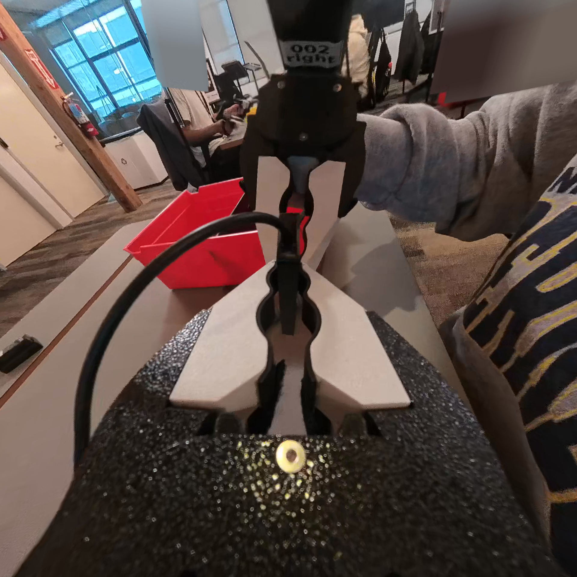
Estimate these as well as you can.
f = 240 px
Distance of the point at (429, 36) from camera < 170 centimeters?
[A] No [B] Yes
A
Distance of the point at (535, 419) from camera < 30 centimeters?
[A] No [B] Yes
B
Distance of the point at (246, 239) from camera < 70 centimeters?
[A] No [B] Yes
B
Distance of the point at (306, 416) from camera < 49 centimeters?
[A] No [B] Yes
B
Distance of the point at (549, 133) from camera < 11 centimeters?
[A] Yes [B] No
B
